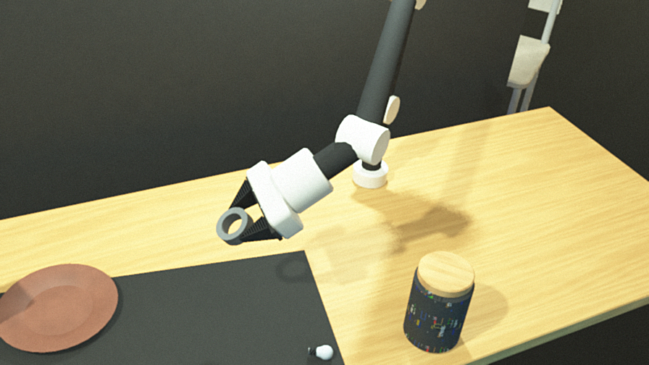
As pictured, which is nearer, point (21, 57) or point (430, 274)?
point (430, 274)

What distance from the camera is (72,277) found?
1016 mm

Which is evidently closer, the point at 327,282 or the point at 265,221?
the point at 265,221

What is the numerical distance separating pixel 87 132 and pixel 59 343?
1.659 feet

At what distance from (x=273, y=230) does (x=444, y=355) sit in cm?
33.2

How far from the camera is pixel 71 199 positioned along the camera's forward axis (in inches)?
53.59

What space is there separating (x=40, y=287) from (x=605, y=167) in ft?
3.684

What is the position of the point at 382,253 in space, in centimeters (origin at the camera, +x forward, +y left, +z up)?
(112.4, -10.1, -12.4)

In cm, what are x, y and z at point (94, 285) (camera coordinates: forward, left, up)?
(100.5, 35.8, -16.1)

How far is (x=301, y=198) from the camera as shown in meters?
0.861

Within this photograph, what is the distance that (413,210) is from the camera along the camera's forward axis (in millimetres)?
1223

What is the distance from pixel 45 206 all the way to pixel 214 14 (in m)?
0.536

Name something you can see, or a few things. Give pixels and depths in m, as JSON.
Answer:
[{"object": "bulb", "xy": [321, 352], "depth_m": 0.926}, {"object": "plate", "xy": [56, 307], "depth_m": 0.974}, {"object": "jar", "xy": [439, 301], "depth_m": 0.889}]

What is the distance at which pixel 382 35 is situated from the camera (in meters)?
1.003

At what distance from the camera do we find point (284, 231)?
2.817ft

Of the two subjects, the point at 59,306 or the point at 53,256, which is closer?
the point at 59,306

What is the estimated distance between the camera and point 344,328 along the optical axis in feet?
3.242

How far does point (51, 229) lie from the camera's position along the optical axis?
1114 millimetres
